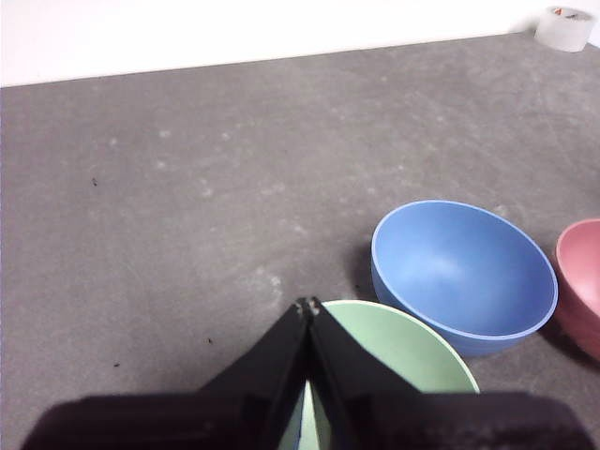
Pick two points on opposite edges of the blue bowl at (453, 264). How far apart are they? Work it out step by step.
True size: about 14.7 cm
Edges: (381, 220), (541, 325)
Apparent size = sqrt((541 - 381)^2 + (325 - 220)^2) = 191 px
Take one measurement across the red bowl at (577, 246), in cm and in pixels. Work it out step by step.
True size: about 11.9 cm
Edges: (577, 222), (577, 344)
Apparent size = 344 - 222 = 122 px
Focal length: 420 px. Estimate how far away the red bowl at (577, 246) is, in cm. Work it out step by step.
Distance = focal length * true size / apparent size = 420 * 11.9 / 122 = 41.0 cm
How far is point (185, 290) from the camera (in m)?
0.41
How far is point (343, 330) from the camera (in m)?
0.11
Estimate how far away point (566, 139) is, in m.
0.66
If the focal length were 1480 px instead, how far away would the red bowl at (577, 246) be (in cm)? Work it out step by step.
Distance = focal length * true size / apparent size = 1480 * 11.9 / 122 = 144.4 cm
